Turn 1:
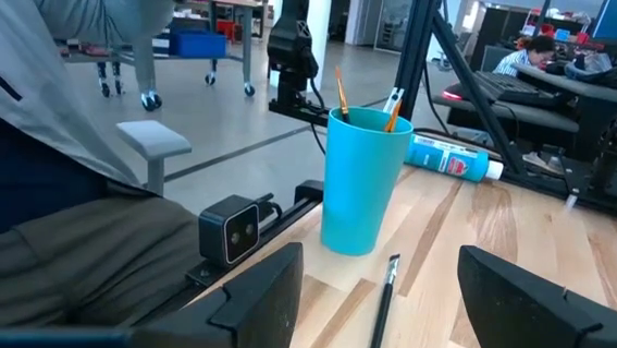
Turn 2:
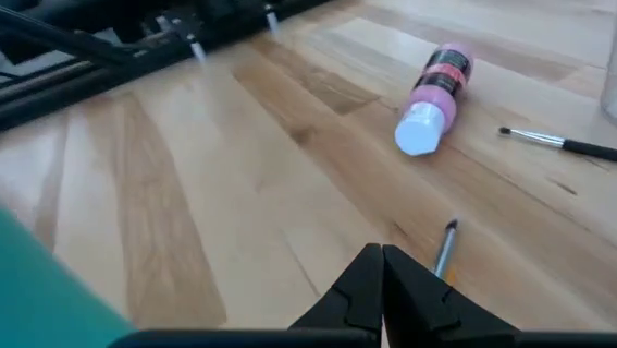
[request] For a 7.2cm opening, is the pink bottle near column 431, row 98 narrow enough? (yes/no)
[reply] yes
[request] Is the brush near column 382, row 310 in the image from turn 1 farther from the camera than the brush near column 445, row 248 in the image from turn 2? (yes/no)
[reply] yes
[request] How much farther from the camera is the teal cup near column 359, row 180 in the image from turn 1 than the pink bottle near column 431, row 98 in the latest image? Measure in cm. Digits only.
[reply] 8.9
